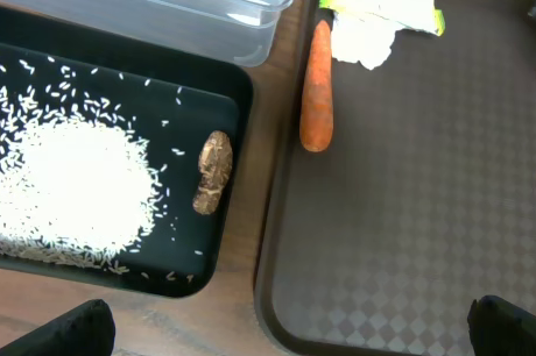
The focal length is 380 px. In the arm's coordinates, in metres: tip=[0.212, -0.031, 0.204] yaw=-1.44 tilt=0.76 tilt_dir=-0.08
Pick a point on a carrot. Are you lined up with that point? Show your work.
Carrot: pixel (317, 109)
Spot straight below the gripper: (237, 302)
Error right in the picture ~ 0.057 m
Error up in the picture ~ 0.157 m
Picture right, in the arm's axes = (cos(yaw), sin(yaw)) = (cos(-1.44), sin(-1.44)) = (0.130, -0.991)
Picture up, in the arm's axes = (-sin(yaw), cos(yaw)) = (0.991, 0.130)
Move = error right * picture right + error up * picture up = 0.057 * (0.130, -0.991) + 0.157 * (0.991, 0.130) = (0.163, -0.036) m
New position = tip + move = (0.212, -0.031) + (0.163, -0.036) = (0.375, -0.067) m
Length of the move = sqrt(0.163**2 + (-0.036)**2) = 0.167 m
Lined up (within 0.02 m)? 0.167 >= 0.02, so no
